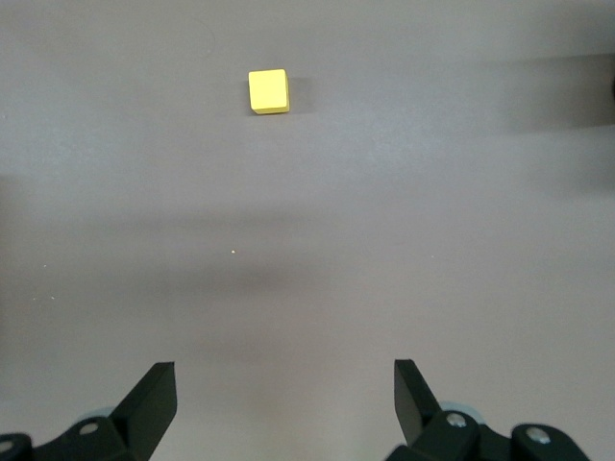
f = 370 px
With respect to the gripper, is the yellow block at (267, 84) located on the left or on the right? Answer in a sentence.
Relative to the end effector, the yellow block at (267, 84) falls on the left.
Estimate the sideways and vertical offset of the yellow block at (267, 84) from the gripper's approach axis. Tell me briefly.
Move the gripper 43 mm left and 219 mm up.
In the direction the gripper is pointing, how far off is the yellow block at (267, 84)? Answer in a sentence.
Only counting the approach direction, the yellow block at (267, 84) is forward of the fingertip plane by 364 mm.
